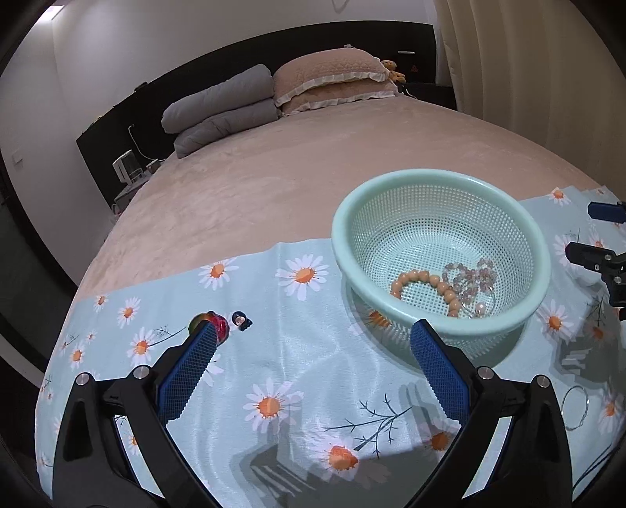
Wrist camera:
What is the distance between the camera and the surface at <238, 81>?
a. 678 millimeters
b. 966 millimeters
b
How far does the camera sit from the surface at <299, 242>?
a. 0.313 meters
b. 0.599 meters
a
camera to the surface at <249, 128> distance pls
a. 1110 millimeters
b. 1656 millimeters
a
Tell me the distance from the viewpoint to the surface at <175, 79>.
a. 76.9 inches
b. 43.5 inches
b
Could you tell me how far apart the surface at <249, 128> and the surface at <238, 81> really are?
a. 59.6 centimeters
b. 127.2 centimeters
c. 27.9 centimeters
c
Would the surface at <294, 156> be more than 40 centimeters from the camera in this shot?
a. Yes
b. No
a
